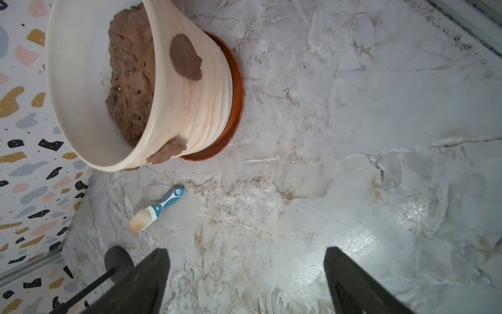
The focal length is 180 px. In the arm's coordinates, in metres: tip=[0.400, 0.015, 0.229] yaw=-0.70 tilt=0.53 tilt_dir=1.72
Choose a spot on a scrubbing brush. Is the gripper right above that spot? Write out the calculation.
Scrubbing brush: at (147, 215)
Going straight down, the gripper lands at: (300, 174)
Offset right in the picture ~ -0.334 m
Offset up in the picture ~ -0.118 m
Picture right, in the arm's axes = (cos(yaw), sin(yaw)) = (cos(-0.70), sin(-0.70)) = (0.765, -0.644)
Picture up, in the arm's axes = (-sin(yaw), cos(yaw)) = (0.644, 0.765)
Move = offset right * picture right + offset up * picture up = -0.334 * (0.765, -0.644) + (-0.118) * (0.644, 0.765) = (-0.332, 0.125) m
New position = tip + move = (0.400, 0.015) + (-0.332, 0.125) = (0.068, 0.140) m
Distance to move = sqrt((-0.332)**2 + 0.125**2) = 0.355 m
Lined up (within 0.02 m)? 0.355 >= 0.02, so no
